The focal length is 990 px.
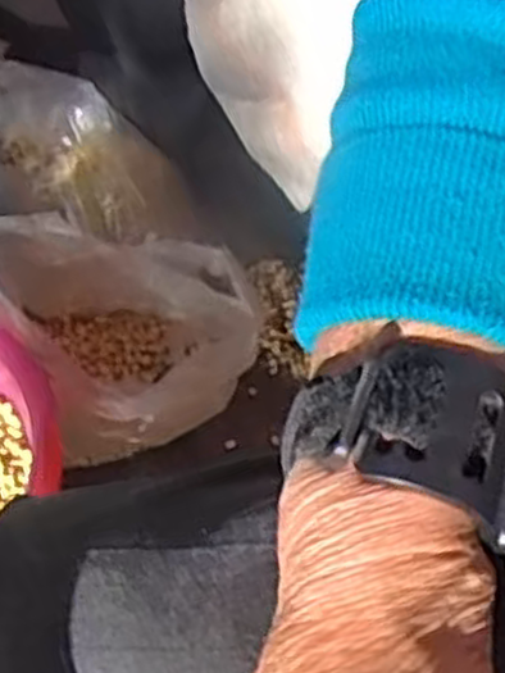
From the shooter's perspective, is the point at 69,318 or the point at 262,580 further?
the point at 69,318

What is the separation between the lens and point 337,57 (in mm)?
621

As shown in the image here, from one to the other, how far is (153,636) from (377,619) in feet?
0.196

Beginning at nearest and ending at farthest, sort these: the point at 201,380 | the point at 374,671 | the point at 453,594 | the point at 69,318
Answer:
the point at 374,671
the point at 453,594
the point at 201,380
the point at 69,318

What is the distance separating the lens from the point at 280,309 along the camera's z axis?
85.6 centimetres

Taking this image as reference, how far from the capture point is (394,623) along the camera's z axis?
205 mm

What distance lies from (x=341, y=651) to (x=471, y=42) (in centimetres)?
15.7

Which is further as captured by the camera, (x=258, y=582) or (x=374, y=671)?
(x=258, y=582)

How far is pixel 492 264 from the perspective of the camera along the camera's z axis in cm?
24.4

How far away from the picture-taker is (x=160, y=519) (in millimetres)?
267

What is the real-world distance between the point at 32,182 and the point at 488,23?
27.60 inches

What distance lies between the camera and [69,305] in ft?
2.681

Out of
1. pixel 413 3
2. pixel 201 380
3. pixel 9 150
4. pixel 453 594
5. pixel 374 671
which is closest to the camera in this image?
pixel 374 671

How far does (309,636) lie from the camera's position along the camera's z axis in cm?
20.5

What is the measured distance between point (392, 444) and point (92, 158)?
742mm

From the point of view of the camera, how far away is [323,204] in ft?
0.907

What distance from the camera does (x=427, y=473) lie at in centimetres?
22.1

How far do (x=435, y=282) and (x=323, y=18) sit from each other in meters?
0.411

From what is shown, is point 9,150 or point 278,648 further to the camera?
point 9,150

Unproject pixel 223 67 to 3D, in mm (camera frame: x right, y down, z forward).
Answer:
(-21, -183, 687)

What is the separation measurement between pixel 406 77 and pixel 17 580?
0.165m

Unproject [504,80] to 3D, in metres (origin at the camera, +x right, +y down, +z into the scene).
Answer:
(0.063, -0.064, 0.259)

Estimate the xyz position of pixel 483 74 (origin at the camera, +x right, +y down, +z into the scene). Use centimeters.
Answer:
(5.8, -6.6, 26.0)
